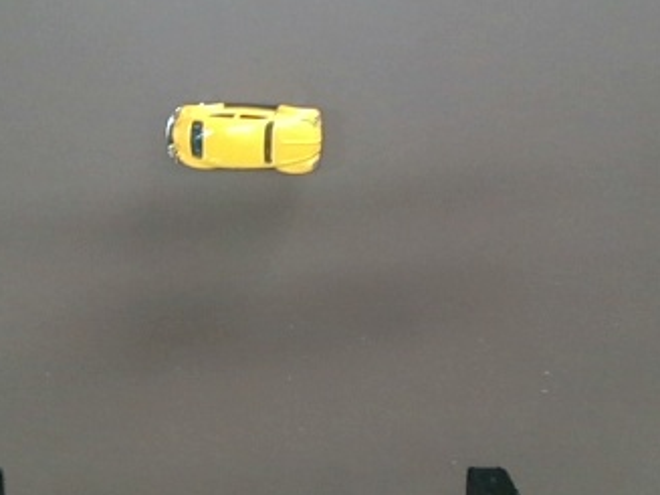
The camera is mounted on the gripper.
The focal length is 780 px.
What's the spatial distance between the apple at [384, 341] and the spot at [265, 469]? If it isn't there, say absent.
absent
